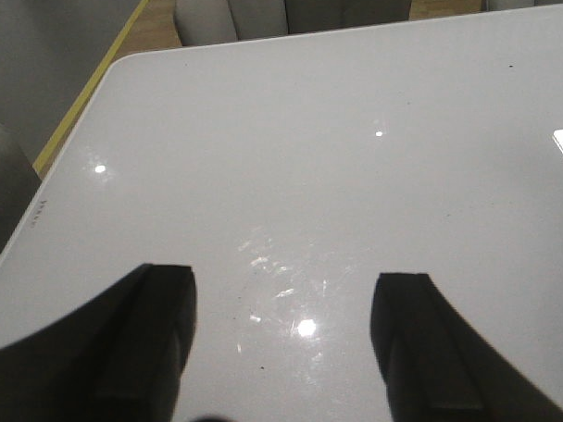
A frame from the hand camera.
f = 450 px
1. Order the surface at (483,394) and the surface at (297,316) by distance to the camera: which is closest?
surface at (483,394)
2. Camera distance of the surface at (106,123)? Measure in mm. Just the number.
662
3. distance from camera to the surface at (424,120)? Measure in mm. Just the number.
568
